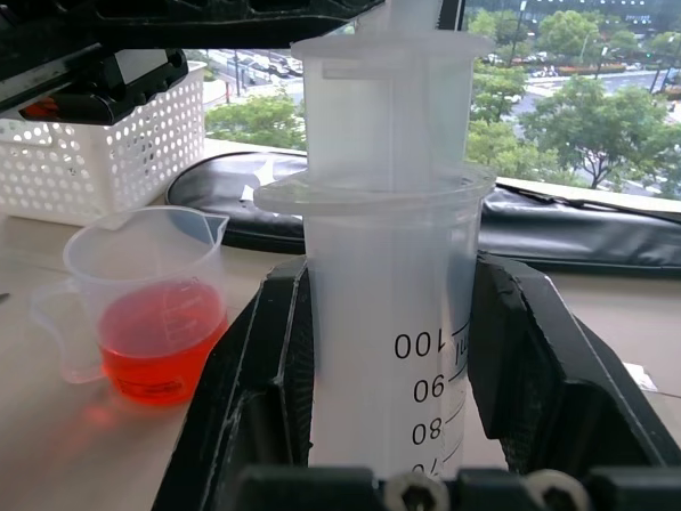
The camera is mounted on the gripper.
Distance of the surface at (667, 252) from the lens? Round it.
Close to 43 centimetres.
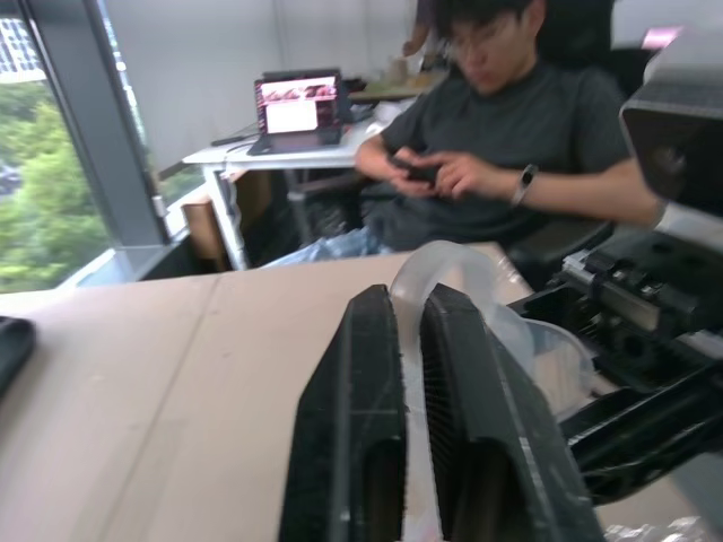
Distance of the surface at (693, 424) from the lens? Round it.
Close to 11 centimetres.
